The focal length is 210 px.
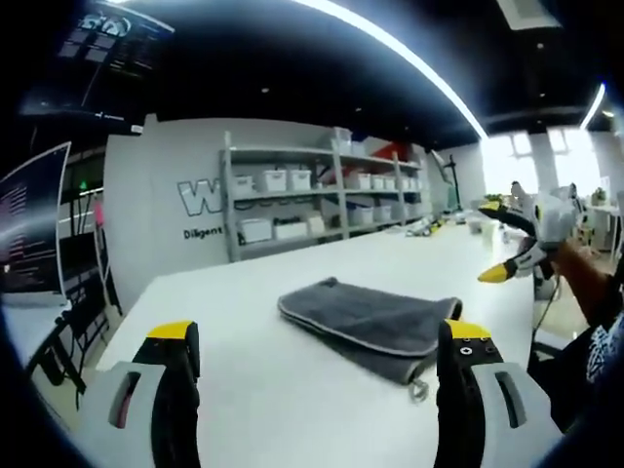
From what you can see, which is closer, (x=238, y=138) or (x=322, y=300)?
(x=322, y=300)

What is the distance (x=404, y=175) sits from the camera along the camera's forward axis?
421.4 centimetres

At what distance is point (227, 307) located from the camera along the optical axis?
46.9 centimetres

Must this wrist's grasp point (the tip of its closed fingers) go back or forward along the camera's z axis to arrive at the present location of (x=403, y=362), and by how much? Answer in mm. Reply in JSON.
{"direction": "forward", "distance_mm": 77}

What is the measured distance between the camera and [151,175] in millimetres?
1920

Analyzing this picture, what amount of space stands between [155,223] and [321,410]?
269.5 cm

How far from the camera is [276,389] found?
0.654 feet

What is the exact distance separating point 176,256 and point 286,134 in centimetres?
243.6

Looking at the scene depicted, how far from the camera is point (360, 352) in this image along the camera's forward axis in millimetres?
247

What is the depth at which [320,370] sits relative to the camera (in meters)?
0.23

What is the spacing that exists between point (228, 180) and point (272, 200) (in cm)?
96.9

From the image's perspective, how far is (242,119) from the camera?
264.1 centimetres

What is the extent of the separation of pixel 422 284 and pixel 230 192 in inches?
78.90

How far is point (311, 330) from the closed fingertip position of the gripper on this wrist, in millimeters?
253

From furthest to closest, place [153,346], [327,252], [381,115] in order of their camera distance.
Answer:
[381,115] > [327,252] > [153,346]

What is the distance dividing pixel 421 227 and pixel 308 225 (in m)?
1.85

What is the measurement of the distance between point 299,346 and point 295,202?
2912mm

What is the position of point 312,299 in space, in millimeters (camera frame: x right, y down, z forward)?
(-6, 138, 419)

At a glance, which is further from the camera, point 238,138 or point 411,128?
point 411,128

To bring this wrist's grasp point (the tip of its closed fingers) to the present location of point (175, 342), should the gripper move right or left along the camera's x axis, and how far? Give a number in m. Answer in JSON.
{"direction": "left", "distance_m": 0.069}

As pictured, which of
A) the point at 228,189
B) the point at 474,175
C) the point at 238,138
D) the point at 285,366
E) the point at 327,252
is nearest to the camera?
the point at 285,366

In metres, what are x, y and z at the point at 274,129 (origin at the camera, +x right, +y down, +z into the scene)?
(-0.645, -1.644, 2.940)

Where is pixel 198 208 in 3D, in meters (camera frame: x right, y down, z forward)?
(-1.496, -0.326, 2.348)

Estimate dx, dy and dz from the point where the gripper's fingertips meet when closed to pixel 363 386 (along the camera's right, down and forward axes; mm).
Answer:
(59, 130, 68)

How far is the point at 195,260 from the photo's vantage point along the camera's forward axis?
2311mm

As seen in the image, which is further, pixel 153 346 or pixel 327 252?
pixel 327 252

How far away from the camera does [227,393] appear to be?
0.608 feet
